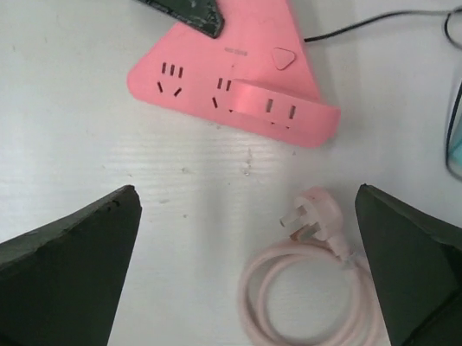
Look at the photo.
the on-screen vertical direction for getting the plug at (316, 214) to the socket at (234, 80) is up
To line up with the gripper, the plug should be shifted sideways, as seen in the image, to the left.
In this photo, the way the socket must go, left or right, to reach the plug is right.
